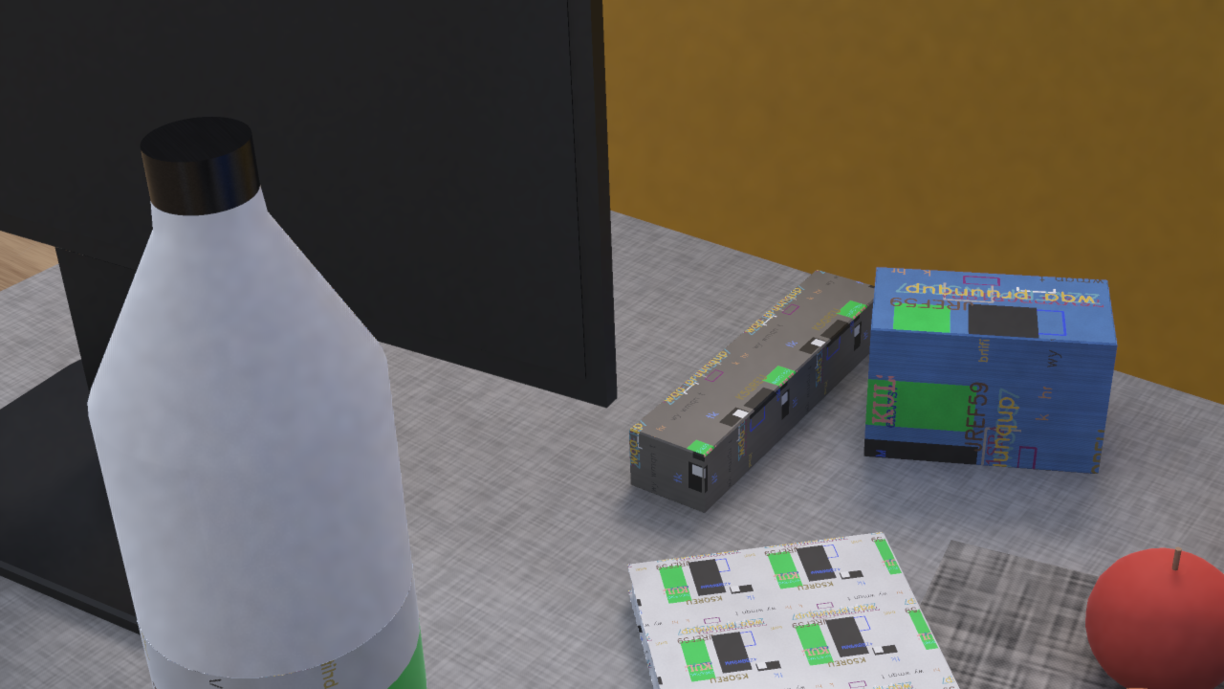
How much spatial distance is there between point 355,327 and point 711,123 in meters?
0.892

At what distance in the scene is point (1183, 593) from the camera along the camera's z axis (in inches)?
26.00

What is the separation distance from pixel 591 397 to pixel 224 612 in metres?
0.202

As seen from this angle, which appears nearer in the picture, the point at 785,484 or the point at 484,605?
the point at 484,605

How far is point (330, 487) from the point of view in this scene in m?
0.472

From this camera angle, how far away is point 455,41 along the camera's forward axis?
0.594 m

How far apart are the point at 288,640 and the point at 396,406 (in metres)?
0.415

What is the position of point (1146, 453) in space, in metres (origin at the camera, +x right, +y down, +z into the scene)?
(0.272, 0.055, 0.840)

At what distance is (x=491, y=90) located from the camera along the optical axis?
0.596 m

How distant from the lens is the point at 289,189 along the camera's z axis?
2.213 feet

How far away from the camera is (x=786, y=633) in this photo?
0.708 m

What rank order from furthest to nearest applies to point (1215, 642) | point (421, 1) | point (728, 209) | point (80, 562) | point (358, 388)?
point (728, 209), point (80, 562), point (1215, 642), point (421, 1), point (358, 388)

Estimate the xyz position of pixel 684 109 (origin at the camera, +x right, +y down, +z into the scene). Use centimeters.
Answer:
(6.0, -19.3, 135.8)

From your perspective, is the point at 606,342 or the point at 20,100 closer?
the point at 606,342

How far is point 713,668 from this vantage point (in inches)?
27.20

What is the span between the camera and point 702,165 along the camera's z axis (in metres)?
1.373

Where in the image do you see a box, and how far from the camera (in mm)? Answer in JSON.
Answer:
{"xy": [753, 392], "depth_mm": 836}

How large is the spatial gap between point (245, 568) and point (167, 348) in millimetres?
68
